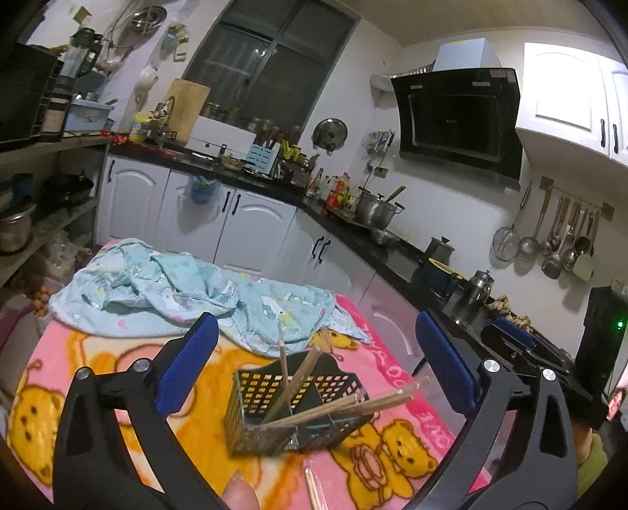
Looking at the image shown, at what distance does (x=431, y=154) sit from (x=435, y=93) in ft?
1.262

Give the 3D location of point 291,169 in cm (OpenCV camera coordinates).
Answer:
(-17.5, -63.8, 184.2)

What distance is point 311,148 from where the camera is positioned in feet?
6.315

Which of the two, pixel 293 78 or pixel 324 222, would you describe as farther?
pixel 293 78

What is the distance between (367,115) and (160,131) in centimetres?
175.3

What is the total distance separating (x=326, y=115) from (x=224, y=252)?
140.2 centimetres

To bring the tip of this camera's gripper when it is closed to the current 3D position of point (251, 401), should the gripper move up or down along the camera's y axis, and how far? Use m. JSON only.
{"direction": "down", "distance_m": 0.169}

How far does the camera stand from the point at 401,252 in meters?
1.157

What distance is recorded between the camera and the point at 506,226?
873mm

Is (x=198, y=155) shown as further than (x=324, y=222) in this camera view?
Yes

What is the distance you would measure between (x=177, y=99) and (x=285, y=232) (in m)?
1.312

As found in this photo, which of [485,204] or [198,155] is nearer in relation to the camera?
[485,204]

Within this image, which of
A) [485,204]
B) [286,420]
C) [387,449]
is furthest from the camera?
[485,204]

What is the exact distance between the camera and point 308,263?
128.2 cm

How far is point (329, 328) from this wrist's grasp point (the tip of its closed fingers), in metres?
0.519

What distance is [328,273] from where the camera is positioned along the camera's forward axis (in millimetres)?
1102

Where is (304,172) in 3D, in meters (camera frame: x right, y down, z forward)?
(-0.077, -0.625, 1.887)

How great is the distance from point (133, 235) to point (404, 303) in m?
1.463

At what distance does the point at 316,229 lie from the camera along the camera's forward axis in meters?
1.282

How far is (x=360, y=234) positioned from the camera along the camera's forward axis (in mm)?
1136

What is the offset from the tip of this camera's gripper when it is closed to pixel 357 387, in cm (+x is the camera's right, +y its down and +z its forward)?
(6.2, 16.2, 17.1)

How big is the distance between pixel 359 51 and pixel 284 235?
187.0 cm

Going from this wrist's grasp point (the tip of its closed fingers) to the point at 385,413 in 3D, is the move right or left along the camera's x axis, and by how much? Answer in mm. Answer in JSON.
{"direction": "right", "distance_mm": 143}

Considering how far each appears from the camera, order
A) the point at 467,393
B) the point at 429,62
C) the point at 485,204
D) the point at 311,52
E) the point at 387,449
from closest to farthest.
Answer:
the point at 467,393
the point at 387,449
the point at 485,204
the point at 429,62
the point at 311,52

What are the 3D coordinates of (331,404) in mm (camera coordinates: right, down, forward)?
(17, 154, 204)

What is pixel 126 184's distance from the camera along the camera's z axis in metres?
1.026

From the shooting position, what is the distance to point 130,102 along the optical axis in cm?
103.6
